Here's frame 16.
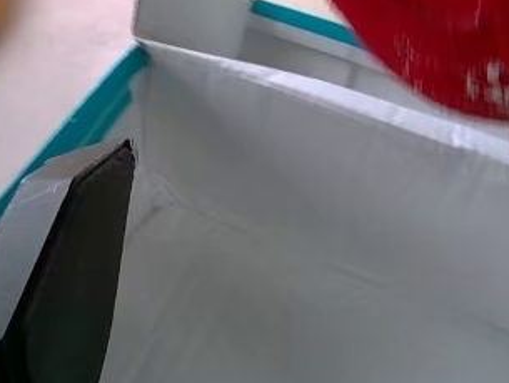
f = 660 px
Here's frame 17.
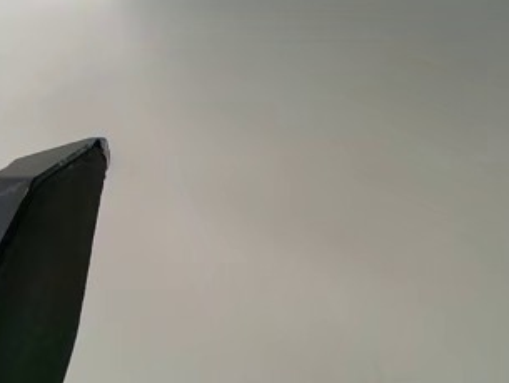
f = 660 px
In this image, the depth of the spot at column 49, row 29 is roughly 0.240 m.
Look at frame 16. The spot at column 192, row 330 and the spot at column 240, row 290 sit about 0.026 m from each other.
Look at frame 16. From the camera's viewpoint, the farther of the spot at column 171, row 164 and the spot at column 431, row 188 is the spot at column 171, row 164.
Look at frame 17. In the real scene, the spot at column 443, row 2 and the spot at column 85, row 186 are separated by 0.168 m, point to point.
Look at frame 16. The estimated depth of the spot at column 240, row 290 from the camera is 0.281 m.
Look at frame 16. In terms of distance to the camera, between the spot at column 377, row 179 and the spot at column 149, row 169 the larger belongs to the spot at column 149, row 169.
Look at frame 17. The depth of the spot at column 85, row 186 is 0.096 m.
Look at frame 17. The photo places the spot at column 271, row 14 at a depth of 0.229 m.
